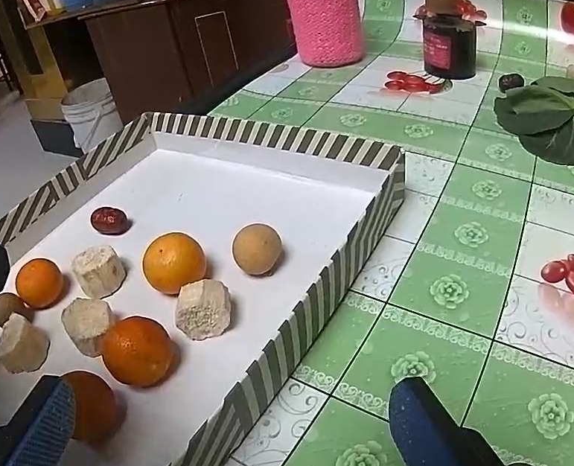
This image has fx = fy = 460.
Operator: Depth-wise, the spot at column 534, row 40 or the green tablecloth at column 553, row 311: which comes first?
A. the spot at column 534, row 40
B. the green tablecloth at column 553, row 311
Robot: B
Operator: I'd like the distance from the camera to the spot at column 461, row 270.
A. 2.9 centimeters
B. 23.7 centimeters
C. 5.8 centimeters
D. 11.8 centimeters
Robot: B
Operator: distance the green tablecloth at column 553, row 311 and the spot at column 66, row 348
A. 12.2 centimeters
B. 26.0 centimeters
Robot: B
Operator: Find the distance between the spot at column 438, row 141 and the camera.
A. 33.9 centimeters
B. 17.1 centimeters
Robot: A
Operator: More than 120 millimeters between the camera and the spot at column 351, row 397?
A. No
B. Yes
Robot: B
